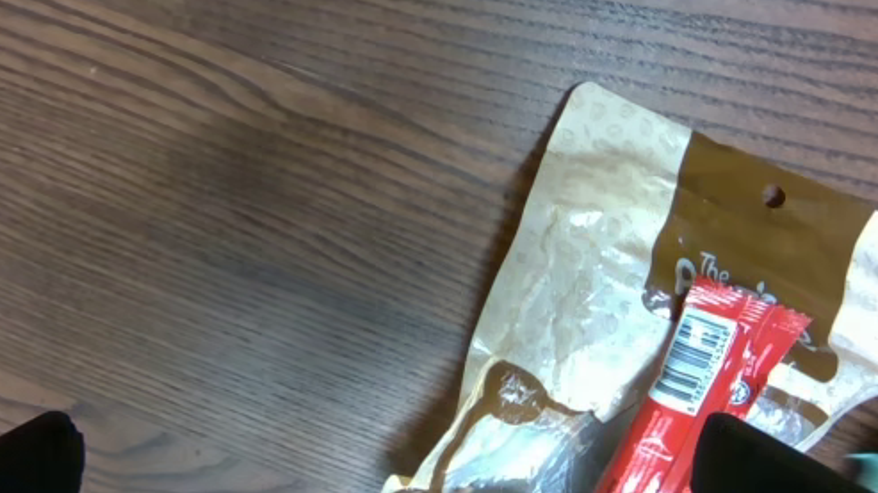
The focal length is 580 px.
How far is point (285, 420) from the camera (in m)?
0.242
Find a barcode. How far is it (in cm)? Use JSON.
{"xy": [702, 339], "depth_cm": 17.7}
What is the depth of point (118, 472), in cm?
25.8
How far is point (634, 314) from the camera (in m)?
0.186
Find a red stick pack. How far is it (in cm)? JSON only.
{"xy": [738, 331], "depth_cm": 17.5}
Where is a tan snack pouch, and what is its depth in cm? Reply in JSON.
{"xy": [658, 207], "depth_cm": 19.4}
